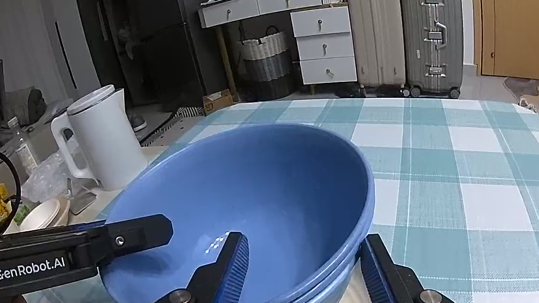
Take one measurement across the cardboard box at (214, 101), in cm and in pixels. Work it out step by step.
True size ~ 23.6 cm
Edge pixels: (204, 106), (231, 95)
Size in the image = sqrt((231 - 204)**2 + (106 - 95)**2) = 29 px
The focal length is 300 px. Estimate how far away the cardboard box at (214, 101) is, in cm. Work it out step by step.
Depth = focal length * true size / size in the image = 300 * 23.6 / 29 = 244.1 cm
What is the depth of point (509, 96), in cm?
173.7
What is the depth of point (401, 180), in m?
0.376
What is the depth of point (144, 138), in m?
2.036
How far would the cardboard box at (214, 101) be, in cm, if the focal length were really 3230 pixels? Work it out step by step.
Depth = focal length * true size / size in the image = 3230 * 23.6 / 29 = 2628.6 cm
